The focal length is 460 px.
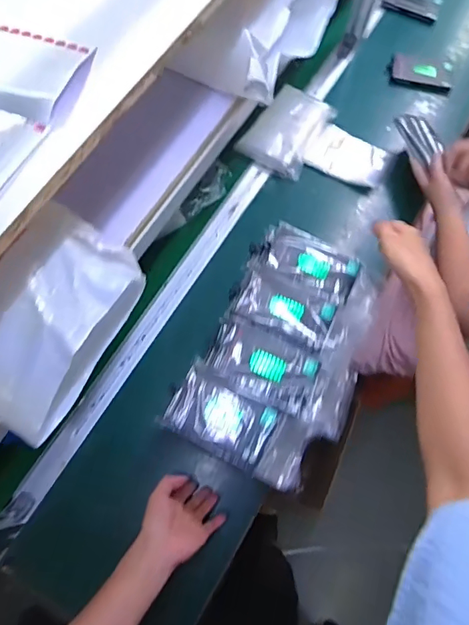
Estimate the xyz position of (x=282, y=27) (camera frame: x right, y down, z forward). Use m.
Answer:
(0.071, -0.420, 0.679)

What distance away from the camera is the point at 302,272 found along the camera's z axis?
654 mm

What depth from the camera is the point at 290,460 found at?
594mm

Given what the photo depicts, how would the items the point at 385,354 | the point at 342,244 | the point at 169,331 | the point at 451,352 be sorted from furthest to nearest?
the point at 385,354
the point at 342,244
the point at 169,331
the point at 451,352

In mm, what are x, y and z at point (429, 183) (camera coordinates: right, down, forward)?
(357, -236, 845)

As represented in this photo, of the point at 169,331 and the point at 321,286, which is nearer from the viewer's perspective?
the point at 321,286

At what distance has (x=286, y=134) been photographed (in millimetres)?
914

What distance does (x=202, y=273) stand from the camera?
0.857m

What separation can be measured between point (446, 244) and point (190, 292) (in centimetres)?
46.7

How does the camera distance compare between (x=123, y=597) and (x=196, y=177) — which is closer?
(x=123, y=597)

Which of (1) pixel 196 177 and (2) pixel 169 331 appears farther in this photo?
(2) pixel 169 331

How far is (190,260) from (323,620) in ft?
3.574

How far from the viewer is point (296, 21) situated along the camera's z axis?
695 millimetres

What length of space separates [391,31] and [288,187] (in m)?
0.512

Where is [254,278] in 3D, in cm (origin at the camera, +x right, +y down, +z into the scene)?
(2.8, -4.8, 65.2)

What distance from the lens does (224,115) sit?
704 millimetres

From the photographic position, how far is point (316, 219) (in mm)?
928

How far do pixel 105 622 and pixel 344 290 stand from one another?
1.615 ft

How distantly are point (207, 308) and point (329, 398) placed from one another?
0.328 m

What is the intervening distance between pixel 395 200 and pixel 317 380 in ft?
1.654

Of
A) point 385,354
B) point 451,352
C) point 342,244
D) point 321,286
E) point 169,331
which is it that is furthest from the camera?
point 385,354

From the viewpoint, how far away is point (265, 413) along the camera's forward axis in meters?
0.599

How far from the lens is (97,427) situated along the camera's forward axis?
76.4 cm
